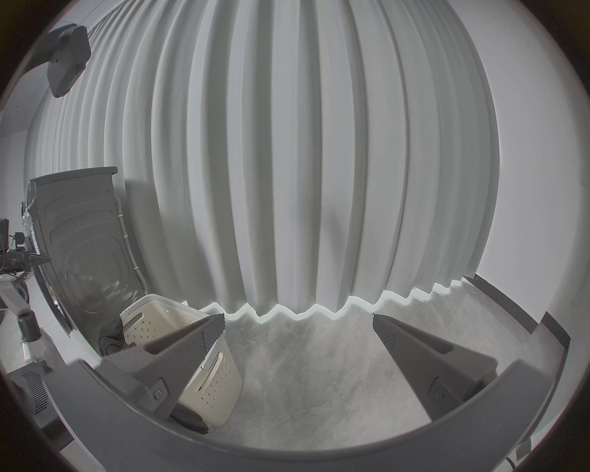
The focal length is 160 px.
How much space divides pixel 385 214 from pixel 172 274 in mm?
1181

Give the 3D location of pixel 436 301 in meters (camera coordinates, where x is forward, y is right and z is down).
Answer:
(0.797, 0.938, 0.433)

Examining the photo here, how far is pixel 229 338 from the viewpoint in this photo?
26.39 inches

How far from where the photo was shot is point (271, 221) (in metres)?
0.70

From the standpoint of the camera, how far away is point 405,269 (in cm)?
80.1

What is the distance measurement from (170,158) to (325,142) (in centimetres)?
68.2

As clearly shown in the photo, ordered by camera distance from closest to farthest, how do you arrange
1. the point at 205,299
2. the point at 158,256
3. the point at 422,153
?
1. the point at 422,153
2. the point at 158,256
3. the point at 205,299

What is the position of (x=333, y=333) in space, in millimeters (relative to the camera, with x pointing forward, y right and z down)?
(702, 188, 483)

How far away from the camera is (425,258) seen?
789 millimetres

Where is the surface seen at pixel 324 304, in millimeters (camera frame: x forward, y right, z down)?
(831, 164, 379)

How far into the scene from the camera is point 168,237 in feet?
2.07

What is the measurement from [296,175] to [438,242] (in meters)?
0.89

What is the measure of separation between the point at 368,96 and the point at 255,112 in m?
0.51

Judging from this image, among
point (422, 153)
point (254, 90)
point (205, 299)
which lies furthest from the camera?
point (205, 299)

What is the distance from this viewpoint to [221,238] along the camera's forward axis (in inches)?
26.57

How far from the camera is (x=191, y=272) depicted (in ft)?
2.43

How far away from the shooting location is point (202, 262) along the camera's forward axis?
29.97 inches

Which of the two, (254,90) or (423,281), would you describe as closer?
(254,90)

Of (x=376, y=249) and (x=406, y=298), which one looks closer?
(x=376, y=249)

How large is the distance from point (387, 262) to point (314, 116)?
2.470ft

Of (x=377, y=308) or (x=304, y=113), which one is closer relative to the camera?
(x=304, y=113)

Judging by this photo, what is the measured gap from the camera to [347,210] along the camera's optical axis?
63.4 centimetres

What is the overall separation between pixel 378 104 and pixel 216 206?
0.84m
